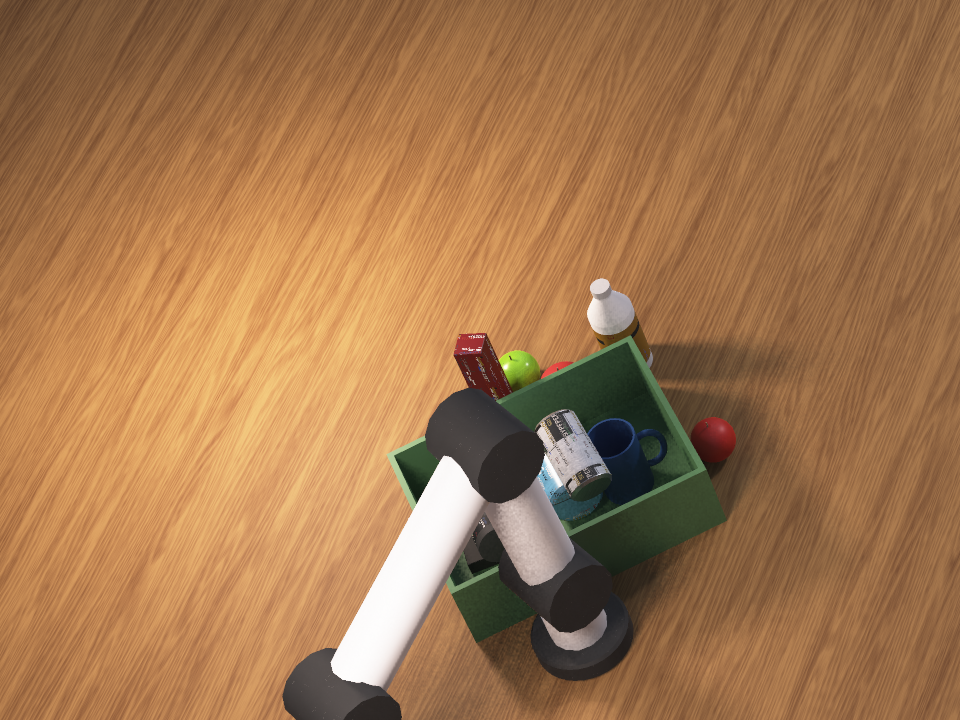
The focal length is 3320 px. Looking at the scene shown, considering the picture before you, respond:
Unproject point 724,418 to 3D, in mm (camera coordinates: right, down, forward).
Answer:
(360, 86, 4883)

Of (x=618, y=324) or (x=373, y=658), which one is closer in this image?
(x=373, y=658)

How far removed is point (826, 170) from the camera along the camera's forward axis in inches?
202.71

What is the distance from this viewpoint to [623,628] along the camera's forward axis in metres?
4.642

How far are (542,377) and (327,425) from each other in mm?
372

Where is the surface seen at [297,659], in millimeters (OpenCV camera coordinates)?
(-266, 436, 4830)

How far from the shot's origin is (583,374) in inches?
192.48

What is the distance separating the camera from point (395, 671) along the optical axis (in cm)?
434.2

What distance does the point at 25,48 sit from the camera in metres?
5.943

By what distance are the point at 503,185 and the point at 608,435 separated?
0.670 m

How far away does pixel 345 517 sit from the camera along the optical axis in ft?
16.344

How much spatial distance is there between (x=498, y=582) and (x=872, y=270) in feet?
2.566

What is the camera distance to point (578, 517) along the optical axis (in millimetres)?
4826

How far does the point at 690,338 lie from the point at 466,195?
539 mm

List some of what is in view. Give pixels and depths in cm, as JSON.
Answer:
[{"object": "can", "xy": [573, 455], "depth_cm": 470.8}]

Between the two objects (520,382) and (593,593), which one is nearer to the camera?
(593,593)

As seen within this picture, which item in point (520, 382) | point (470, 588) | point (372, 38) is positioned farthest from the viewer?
point (372, 38)

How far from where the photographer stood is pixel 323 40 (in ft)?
18.736
